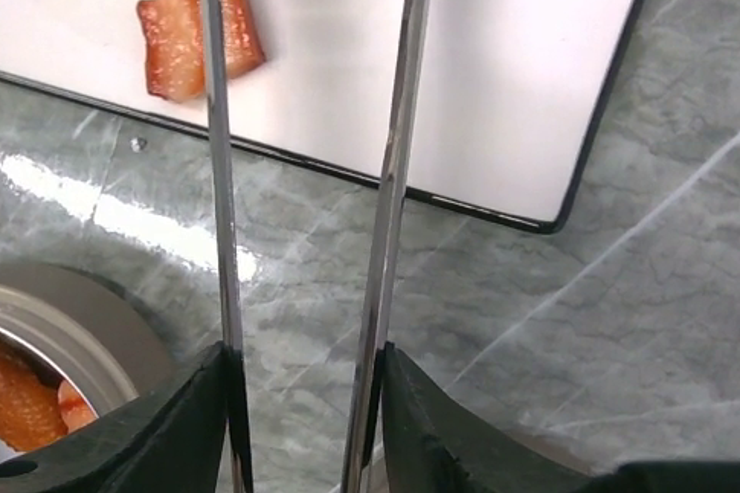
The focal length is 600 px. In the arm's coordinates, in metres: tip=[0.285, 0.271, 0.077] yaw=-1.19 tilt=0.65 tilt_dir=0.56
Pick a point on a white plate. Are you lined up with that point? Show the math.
White plate: at (26, 2)
Going straight down, the gripper lands at: (336, 293)
Offset right in the picture ≈ -0.094 m
Offset up in the picture ≈ 0.095 m
Picture right, in the arm's axes = (cos(yaw), sin(yaw)) = (cos(-1.19), sin(-1.19)) = (0.372, -0.928)
Picture up, in the arm's axes = (-sin(yaw), cos(yaw)) = (0.928, 0.372)
Move = offset right · picture right + offset up · picture up = -0.094 · (0.372, -0.928) + 0.095 · (0.928, 0.372) = (0.053, 0.123) m
Target = tip + move = (0.285, 0.271) + (0.053, 0.123) = (0.338, 0.394) m
Distance to move = √(0.053² + 0.123²) = 0.134 m
Lined up (within 0.02 m)? 0.134 ≥ 0.02, so no
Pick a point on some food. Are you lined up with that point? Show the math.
Food: at (23, 411)
Going straight down, the gripper lands at: (336, 293)
Offset right in the picture ≈ -0.109 m
Offset up in the picture ≈ -0.040 m
Picture right, in the arm's axes = (cos(yaw), sin(yaw)) = (cos(-1.19), sin(-1.19)) = (0.372, -0.928)
Picture up, in the arm's axes = (-sin(yaw), cos(yaw)) = (0.928, 0.372)
Move = offset right · picture right + offset up · picture up = -0.109 · (0.372, -0.928) + (-0.040) · (0.928, 0.372) = (-0.078, 0.086) m
Target = tip + move = (0.285, 0.271) + (-0.078, 0.086) = (0.207, 0.357) m
Distance to move = √((-0.078)² + 0.086²) = 0.116 m
Lined up (within 0.02 m)? 0.116 ≥ 0.02, so no
